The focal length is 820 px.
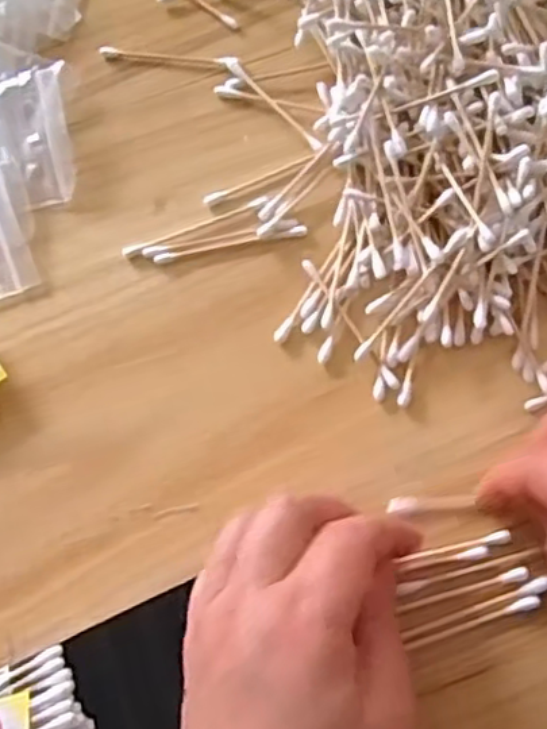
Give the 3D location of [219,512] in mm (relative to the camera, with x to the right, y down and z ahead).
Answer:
(-22, 60, 342)

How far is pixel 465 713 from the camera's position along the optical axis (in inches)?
12.25

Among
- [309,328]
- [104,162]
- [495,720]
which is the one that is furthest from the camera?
[104,162]

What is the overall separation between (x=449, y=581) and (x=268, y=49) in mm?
270

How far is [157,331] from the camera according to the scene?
36.8cm

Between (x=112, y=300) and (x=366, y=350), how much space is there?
0.12 meters

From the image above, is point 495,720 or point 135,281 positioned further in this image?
point 135,281

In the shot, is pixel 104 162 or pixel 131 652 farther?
pixel 104 162

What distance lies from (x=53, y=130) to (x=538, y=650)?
1.029 feet

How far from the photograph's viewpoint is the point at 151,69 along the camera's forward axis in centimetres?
41.1

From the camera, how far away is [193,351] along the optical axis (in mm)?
364

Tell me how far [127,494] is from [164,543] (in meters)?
0.03

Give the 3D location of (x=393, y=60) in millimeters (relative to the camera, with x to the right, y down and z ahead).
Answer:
(55, -139, 363)

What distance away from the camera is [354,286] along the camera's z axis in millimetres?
359

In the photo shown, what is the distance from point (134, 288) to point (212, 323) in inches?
1.61

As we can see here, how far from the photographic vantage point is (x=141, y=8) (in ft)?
1.39

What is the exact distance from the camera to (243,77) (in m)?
0.40

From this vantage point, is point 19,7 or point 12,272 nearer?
point 12,272

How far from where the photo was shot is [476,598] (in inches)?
12.61

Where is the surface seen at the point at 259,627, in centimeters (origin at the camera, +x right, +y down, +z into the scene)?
(-0.4, 8.1, 26.2)

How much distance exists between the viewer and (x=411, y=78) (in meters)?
0.37

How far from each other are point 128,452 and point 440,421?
132 mm

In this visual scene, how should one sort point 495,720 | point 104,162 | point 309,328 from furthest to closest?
point 104,162
point 309,328
point 495,720
